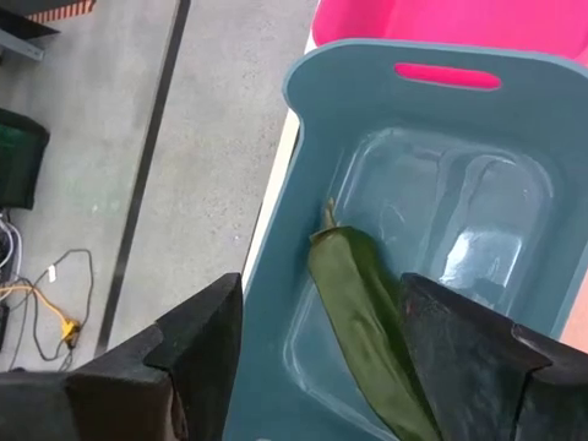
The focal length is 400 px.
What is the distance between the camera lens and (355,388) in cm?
23.3

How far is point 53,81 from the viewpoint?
2116 mm

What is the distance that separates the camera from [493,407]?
0.217 ft

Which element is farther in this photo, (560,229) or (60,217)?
(60,217)

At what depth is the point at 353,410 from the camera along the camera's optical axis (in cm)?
23.1

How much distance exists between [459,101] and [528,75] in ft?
0.133

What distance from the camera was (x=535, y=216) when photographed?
7.91 inches

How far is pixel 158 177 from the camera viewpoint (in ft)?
5.188

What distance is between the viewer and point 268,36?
1.376 m

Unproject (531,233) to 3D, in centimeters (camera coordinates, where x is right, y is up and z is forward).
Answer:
(11.9, -0.7, 20.1)

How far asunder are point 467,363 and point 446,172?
0.561 ft

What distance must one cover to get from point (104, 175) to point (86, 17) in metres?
0.914

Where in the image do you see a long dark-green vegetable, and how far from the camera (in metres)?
(360, 320), 0.209 metres

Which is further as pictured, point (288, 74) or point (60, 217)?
point (60, 217)

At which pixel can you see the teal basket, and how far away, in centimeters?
[575,147], 16.5 centimeters

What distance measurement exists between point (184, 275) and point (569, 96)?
1.414m

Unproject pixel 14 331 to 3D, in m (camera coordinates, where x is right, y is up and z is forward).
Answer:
(-1.472, -0.583, 2.023)

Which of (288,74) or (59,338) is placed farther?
(59,338)

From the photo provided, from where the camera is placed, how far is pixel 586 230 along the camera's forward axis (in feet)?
0.439
